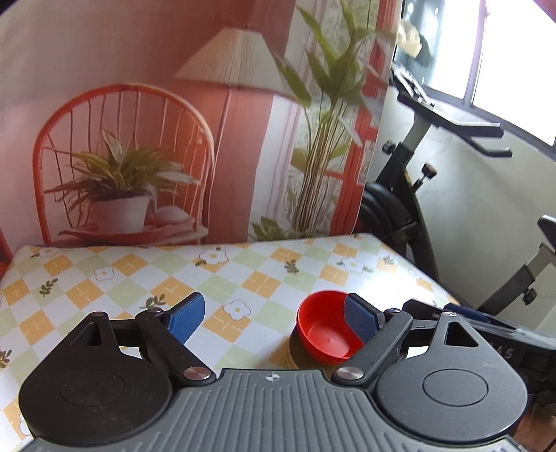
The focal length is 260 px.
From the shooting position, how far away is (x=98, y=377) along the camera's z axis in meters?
0.050

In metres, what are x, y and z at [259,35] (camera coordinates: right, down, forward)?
(-0.027, -0.404, 0.414)

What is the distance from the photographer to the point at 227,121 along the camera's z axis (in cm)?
51.0

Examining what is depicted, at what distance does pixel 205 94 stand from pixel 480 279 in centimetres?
115.7

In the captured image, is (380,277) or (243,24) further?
(380,277)

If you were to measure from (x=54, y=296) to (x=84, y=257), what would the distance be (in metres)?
0.114

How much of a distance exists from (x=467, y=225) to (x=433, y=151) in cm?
34.4

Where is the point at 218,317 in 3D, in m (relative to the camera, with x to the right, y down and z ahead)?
(-0.084, 0.128, 0.385)

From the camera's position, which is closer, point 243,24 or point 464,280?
point 243,24

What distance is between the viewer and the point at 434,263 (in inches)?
29.67

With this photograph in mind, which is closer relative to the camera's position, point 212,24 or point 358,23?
point 212,24

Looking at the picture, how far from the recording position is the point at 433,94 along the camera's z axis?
913mm

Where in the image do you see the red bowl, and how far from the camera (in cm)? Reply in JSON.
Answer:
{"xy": [325, 330], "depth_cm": 36.1}

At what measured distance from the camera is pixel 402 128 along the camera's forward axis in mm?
1003

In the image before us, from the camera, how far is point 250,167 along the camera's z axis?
0.612 meters

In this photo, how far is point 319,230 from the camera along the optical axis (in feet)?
2.727

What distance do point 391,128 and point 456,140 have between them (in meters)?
0.319

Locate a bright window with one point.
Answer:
[487,63]

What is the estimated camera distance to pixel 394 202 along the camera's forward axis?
32.72 inches
